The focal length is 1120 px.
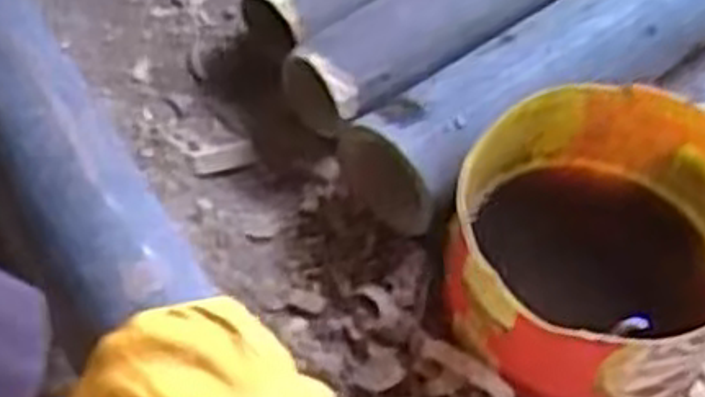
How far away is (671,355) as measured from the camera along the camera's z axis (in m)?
0.50

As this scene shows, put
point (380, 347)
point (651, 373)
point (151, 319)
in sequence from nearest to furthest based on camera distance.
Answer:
point (151, 319) → point (651, 373) → point (380, 347)

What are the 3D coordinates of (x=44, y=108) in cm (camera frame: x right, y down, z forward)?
(-15.2, -4.4, 54.9)

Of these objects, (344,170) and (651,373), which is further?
(344,170)

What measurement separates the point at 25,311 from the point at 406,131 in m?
0.29

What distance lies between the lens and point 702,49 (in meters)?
0.69

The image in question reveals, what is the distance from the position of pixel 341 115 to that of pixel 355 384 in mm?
151

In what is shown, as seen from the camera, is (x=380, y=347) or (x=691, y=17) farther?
(x=691, y=17)

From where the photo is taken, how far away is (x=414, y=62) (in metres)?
0.62

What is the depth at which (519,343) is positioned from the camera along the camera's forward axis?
512 mm

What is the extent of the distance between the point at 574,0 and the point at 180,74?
0.24 m

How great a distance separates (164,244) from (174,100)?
17.4 cm

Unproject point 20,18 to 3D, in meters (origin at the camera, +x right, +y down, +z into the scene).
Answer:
(-0.180, -0.097, 0.601)

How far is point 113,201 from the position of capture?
0.52m

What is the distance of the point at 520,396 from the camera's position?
0.54m

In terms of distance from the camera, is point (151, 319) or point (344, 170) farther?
point (344, 170)

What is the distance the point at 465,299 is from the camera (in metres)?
0.55

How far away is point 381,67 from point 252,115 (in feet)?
0.28

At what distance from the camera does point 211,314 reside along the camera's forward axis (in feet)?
1.48

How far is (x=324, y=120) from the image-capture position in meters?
0.64

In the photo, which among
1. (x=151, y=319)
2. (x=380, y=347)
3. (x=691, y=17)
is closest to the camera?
(x=151, y=319)

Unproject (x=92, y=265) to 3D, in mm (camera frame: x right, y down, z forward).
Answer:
(-115, 30, 492)

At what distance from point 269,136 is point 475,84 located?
12.7cm
